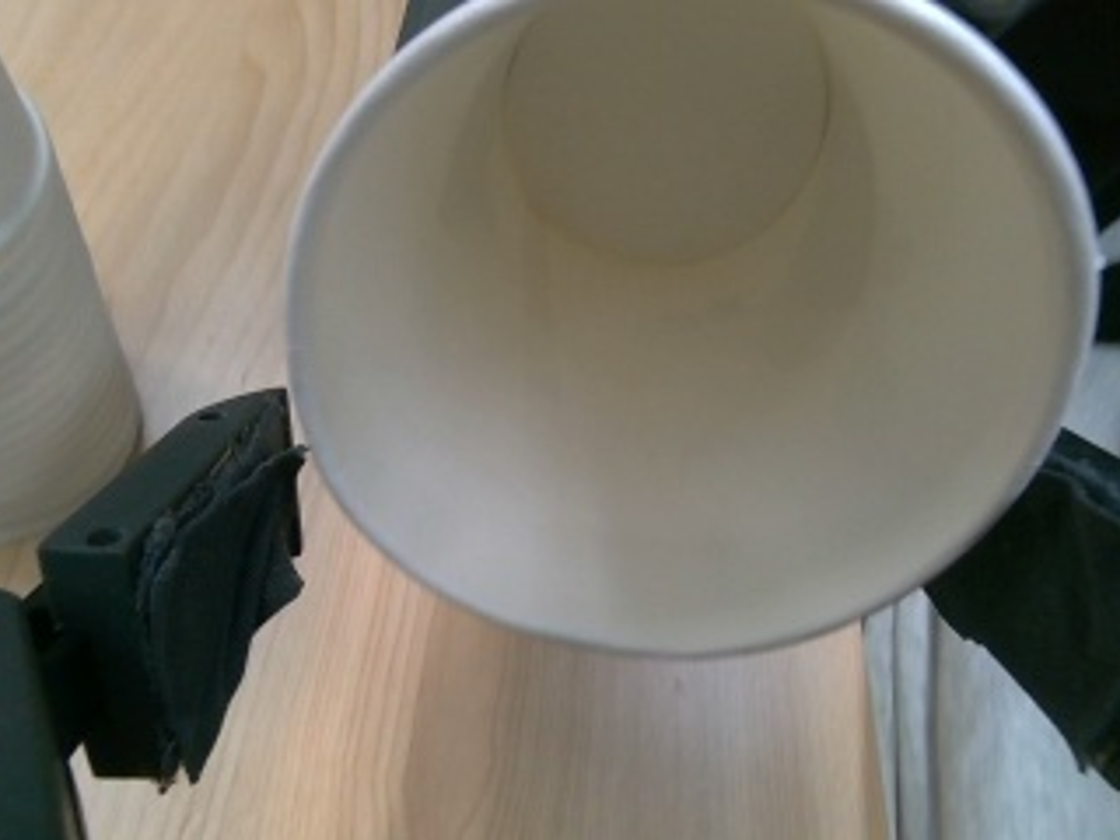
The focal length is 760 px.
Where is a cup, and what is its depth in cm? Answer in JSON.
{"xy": [694, 316], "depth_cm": 11.8}
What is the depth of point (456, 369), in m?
0.09
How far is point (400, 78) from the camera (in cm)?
6.1
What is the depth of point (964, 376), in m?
0.07
